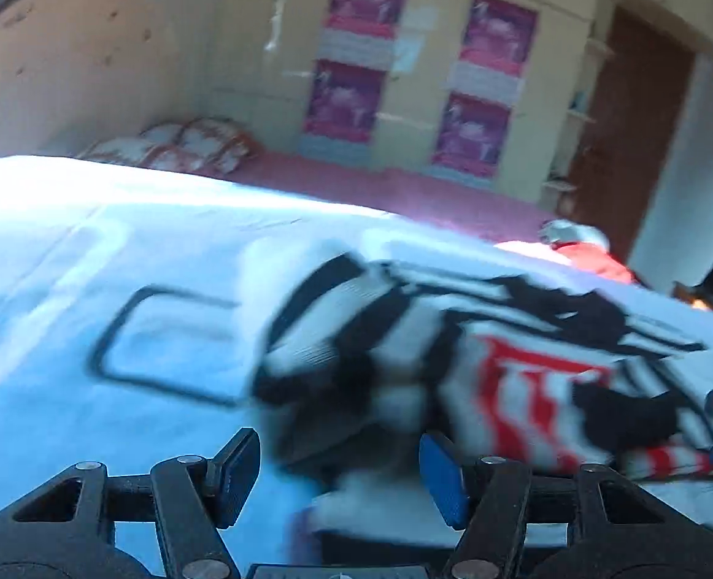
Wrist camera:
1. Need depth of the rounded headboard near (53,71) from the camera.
Approx. 0.96 m
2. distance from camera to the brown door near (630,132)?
Approx. 2.88 m
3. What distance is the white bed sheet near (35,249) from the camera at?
Approx. 0.28 m
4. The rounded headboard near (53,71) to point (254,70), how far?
Approx. 1.52 m
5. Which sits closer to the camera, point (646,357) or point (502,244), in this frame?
Point (646,357)
